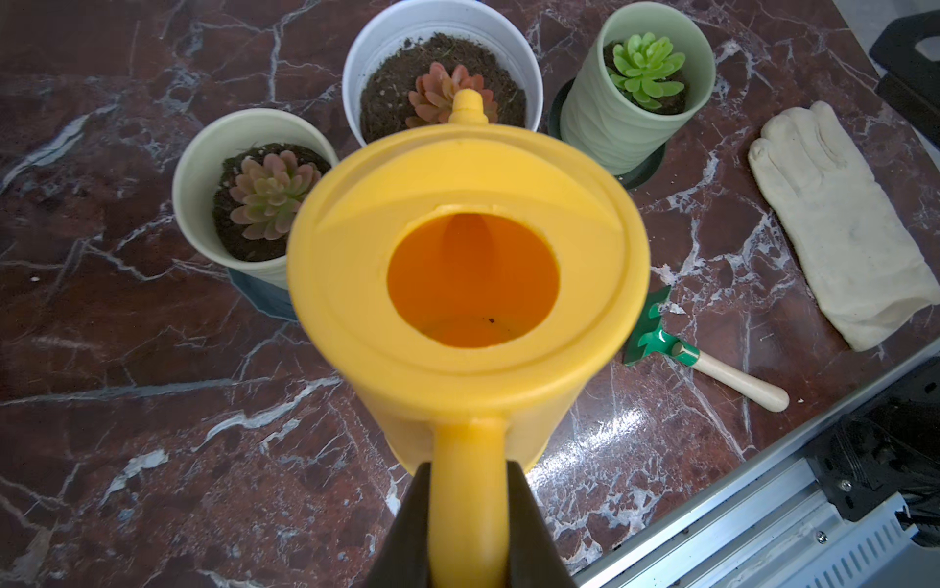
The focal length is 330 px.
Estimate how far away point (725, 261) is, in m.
0.351
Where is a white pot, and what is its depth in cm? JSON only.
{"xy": [243, 129], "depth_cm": 22.6}
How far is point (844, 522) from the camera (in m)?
0.314
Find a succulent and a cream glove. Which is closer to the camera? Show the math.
Succulent: at (647, 62), depth ≈ 26.7 cm
Cream glove: at (824, 213), depth ≈ 36.5 cm
Comparison: 26.7 < 36.5
Closer: succulent
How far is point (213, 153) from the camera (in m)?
0.224
